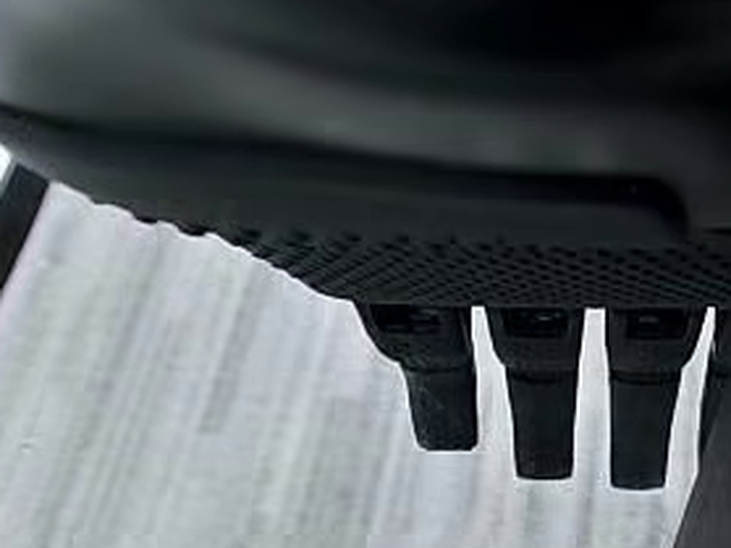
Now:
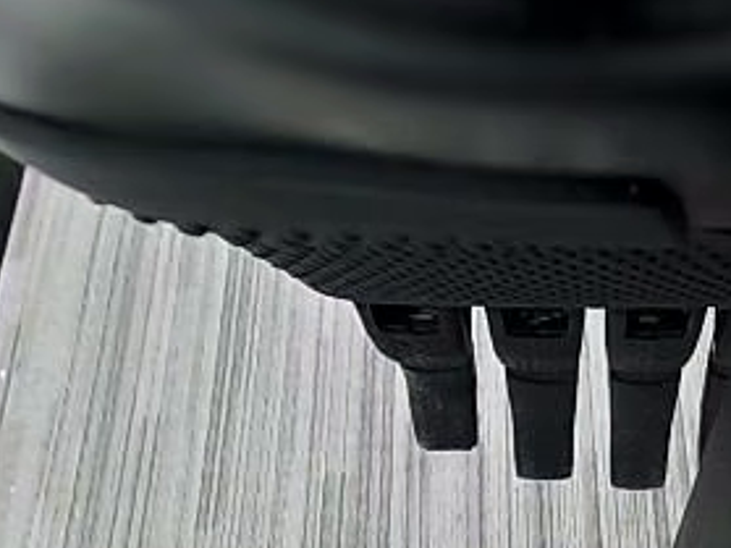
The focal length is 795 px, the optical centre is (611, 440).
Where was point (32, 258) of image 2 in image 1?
hidden
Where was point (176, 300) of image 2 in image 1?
hidden
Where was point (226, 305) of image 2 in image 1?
hidden
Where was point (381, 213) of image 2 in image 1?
on the gripper
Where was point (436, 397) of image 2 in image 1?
on the gripper
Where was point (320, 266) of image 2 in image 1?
on the gripper
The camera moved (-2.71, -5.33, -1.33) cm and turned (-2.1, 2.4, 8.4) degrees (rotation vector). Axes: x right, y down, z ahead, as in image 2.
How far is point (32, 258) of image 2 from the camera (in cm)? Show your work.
Match in image 1: hidden, so can't triangulate
Depth: about 78.9 cm
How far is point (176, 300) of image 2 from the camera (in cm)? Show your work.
Match in image 1: hidden, so can't triangulate
Depth: about 75.1 cm
